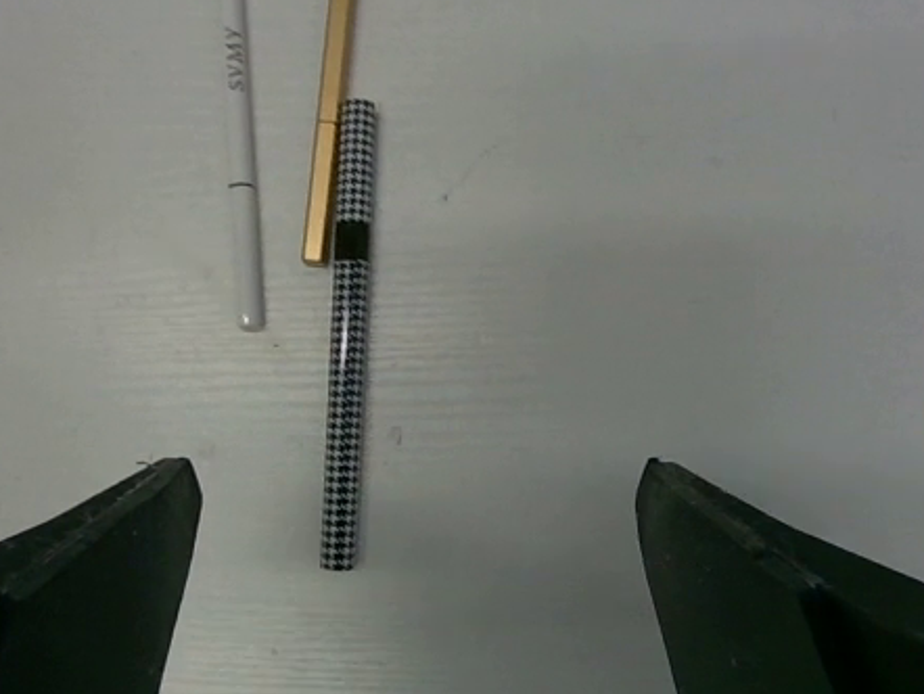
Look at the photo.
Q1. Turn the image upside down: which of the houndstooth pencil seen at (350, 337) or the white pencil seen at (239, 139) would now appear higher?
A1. The houndstooth pencil.

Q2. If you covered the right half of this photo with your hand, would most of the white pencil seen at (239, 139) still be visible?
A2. Yes.

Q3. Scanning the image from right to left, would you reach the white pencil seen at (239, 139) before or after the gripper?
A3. After.

